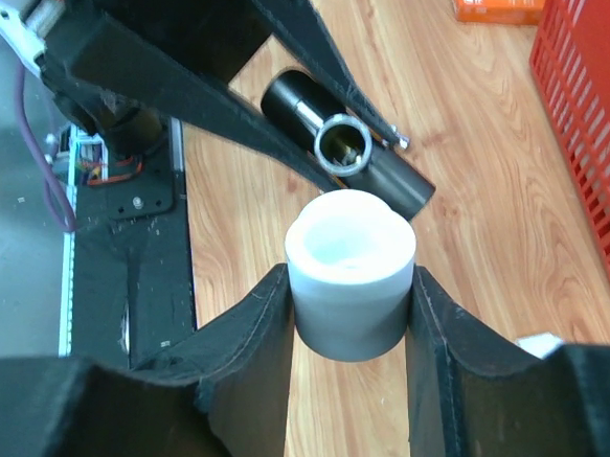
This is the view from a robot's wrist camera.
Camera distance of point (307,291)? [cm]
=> 11.3 centimeters
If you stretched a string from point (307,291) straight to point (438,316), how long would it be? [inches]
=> 1.3 inches
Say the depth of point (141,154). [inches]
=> 20.2 inches
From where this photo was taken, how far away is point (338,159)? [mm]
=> 186 millimeters
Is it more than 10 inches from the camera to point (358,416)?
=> Yep
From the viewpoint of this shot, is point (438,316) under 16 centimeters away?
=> Yep
